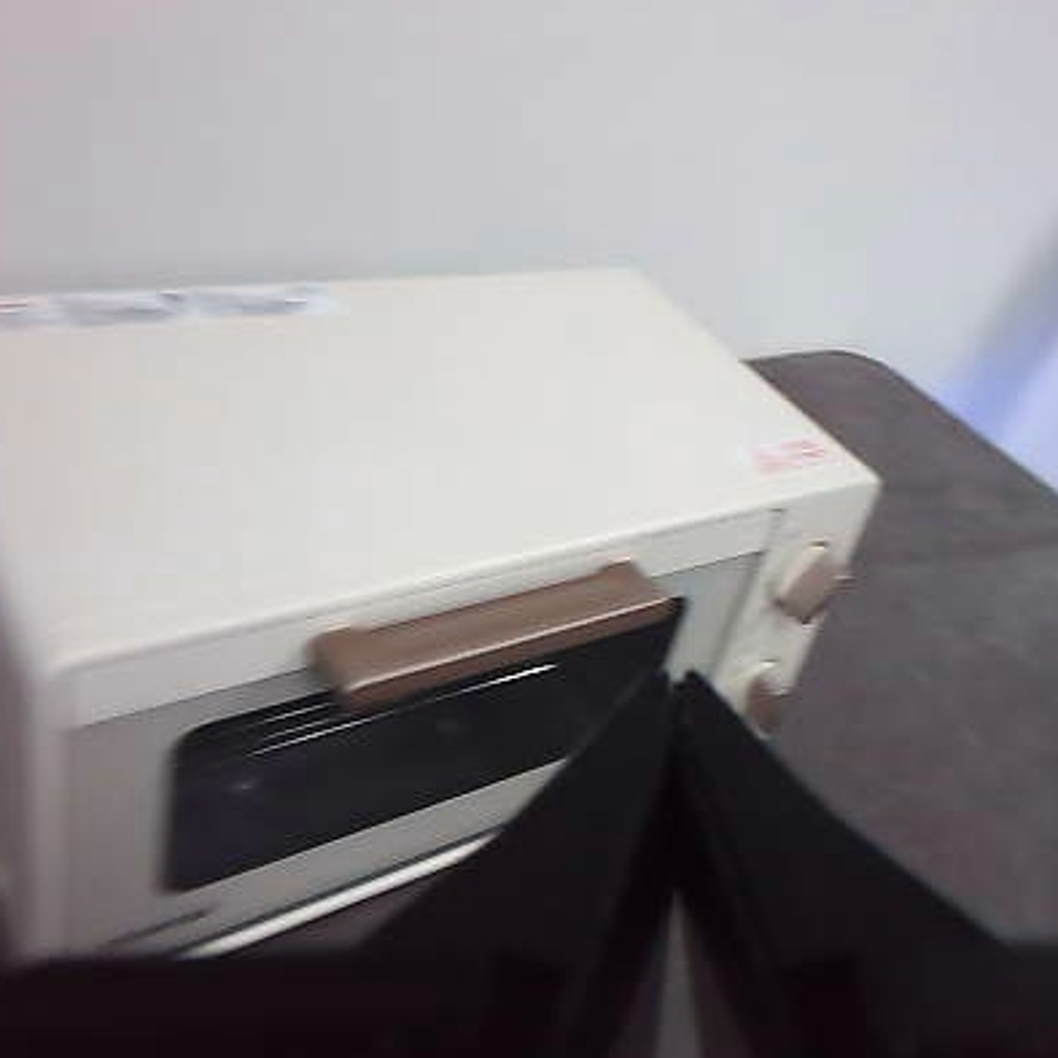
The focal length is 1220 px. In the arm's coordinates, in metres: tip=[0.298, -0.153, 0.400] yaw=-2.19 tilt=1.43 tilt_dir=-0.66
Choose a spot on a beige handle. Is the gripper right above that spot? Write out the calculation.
Beige handle: pixel (372, 666)
Spot straight below the gripper: below the picture
Gap right in the picture ≈ -0.050 m
Gap up in the picture ≈ 0.220 m
Picture right, in the arm's axes = (cos(yaw), sin(yaw)) = (cos(-2.19), sin(-2.19)) = (-0.580, -0.814)
Picture up, in the arm's axes = (-sin(yaw), cos(yaw)) = (0.814, -0.580)
Move = gap right · picture right + gap up · picture up = -0.050 · (-0.580, -0.814) + 0.220 · (0.814, -0.580) = (0.208, -0.087) m
Goal = tip + move = (0.298, -0.153) + (0.208, -0.087) = (0.506, -0.240) m
Length of the move = √(0.208² + (-0.087)²) = 0.225 m
Lined up (within 0.02 m)? 0.225 ≥ 0.02, so no
